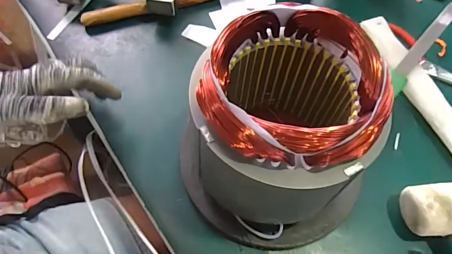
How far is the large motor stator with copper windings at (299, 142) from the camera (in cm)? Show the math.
Endpoints: (283, 3), (283, 250)
Actual size ≈ 22.2 cm
Apparent size = 250 − 3 = 247 px
Focal length ≈ 360 px
Distance from the camera = focal length × actual size / apparent size = 360 × 22.2 / 247 = 32.4 cm
